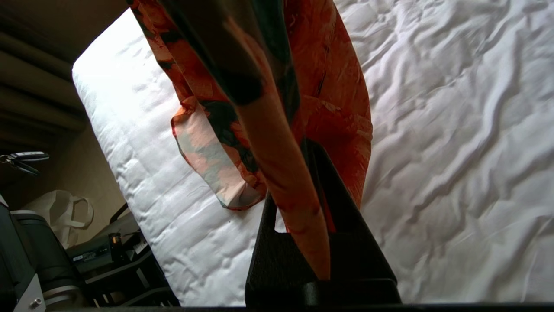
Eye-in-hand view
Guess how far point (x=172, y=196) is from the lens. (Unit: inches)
23.1 in
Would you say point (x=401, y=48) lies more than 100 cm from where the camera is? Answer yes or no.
no
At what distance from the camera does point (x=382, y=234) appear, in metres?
0.455 m
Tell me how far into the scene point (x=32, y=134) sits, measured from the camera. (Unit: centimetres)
142.5 cm
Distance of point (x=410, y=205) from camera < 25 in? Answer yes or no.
yes
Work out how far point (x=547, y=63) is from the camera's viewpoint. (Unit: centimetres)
44.2 cm
